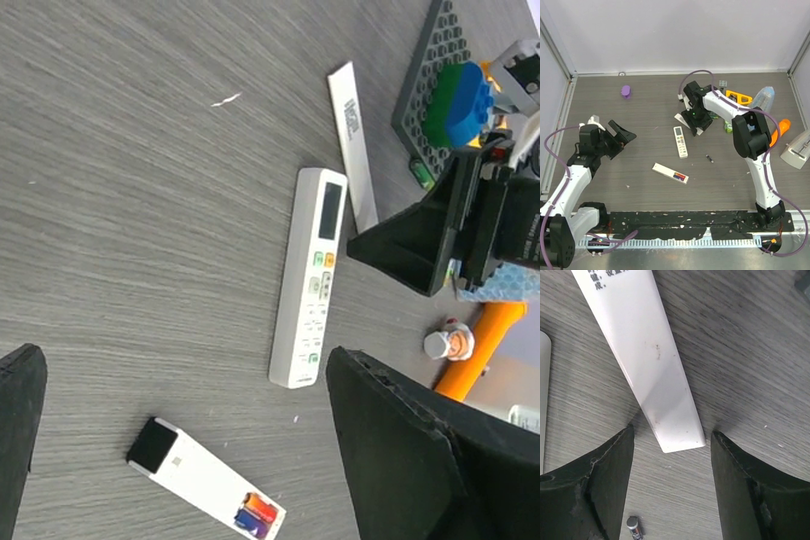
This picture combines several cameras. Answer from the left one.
Input: Exceeds 2 cm in width: the white remote control located at (305, 278)?
Output: Yes.
Input: Quick one: depth of the orange carrot toy located at (484, 344), in centimetres?
Output: 63.4 cm.
Input: How far is the grey studded plate located at (433, 72) from me, looking through this camera, in centimetres?
Output: 45.2 cm.
